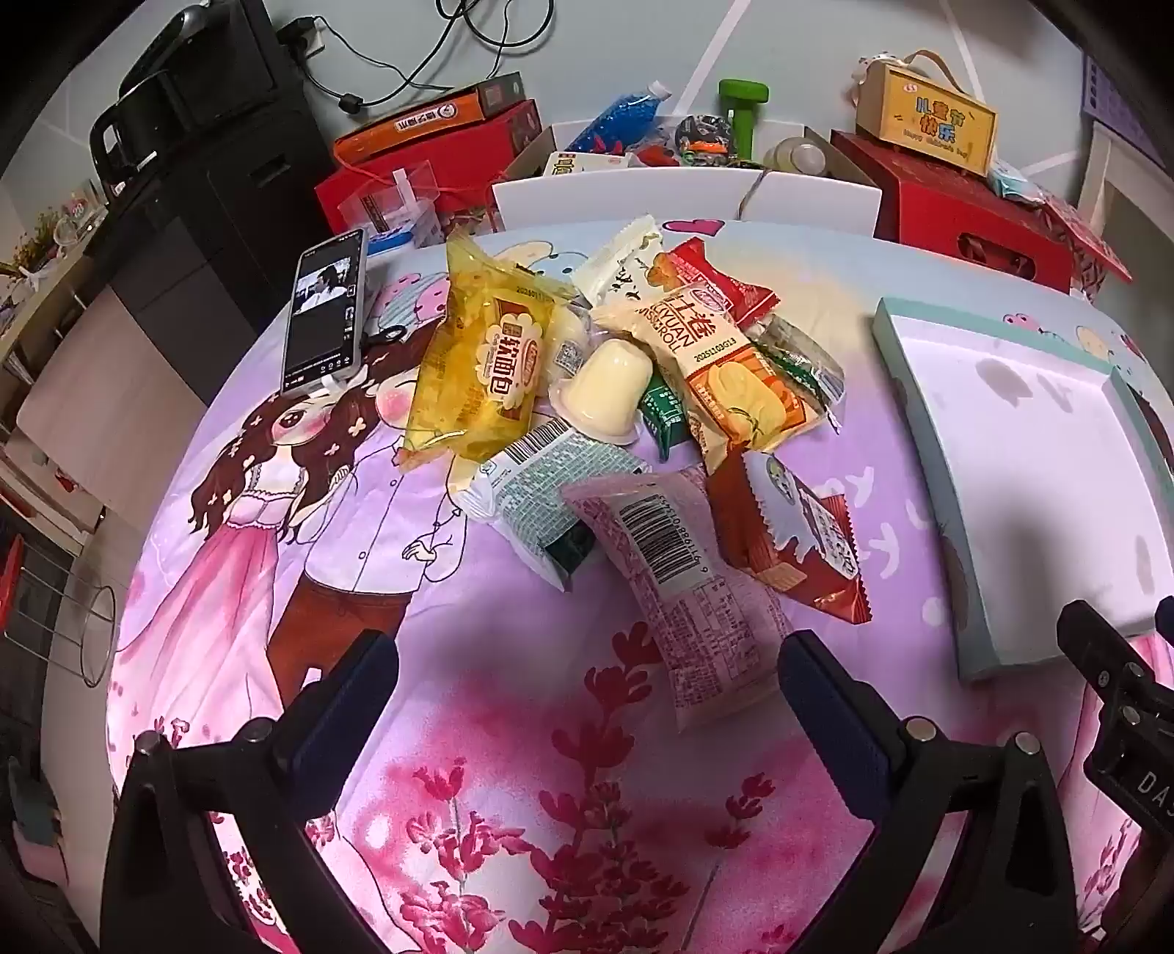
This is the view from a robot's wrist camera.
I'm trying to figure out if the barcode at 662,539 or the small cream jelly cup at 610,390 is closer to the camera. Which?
That would be the barcode.

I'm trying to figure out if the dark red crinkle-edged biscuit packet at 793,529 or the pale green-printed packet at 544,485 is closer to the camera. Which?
That would be the dark red crinkle-edged biscuit packet.

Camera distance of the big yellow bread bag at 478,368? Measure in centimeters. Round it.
18 cm from the camera.

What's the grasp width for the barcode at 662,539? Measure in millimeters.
Close to 18 mm.

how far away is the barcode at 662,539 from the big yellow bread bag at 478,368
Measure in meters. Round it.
Straight line: 0.10 m.

